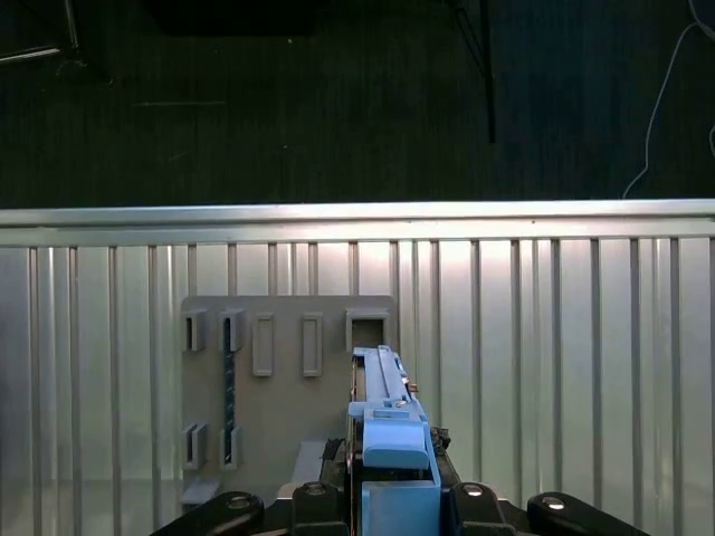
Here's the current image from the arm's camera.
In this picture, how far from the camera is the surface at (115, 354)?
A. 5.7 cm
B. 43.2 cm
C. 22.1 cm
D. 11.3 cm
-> B.
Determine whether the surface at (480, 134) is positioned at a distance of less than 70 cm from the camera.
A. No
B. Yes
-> A.
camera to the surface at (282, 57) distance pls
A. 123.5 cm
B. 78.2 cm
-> A.
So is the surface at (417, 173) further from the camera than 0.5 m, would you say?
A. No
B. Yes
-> B.
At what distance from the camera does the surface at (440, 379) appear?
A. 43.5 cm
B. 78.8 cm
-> A.
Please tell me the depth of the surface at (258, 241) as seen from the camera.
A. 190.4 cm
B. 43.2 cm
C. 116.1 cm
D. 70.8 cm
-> B.
